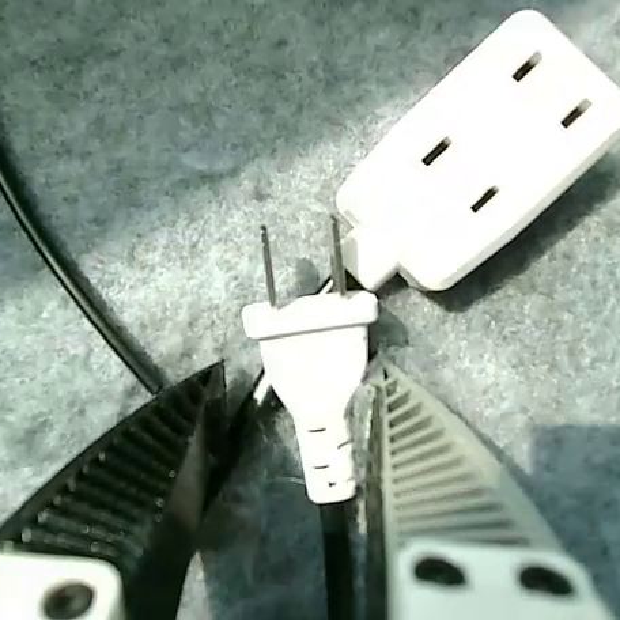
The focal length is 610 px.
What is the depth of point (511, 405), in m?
0.124
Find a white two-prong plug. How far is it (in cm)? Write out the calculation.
Position in the image: (310, 337)
Opposite edges: (269, 378), (368, 340)
Apparent size = sqrt((368 - 269)^2 + (378 - 340)^2) = 106 px
Physical size ≈ 2.0 cm
Depth = focal length * physical size / apparent size = 610 * 2.0 / 106 = 11.5 cm
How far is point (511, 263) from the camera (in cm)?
12.7
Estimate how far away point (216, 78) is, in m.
0.130
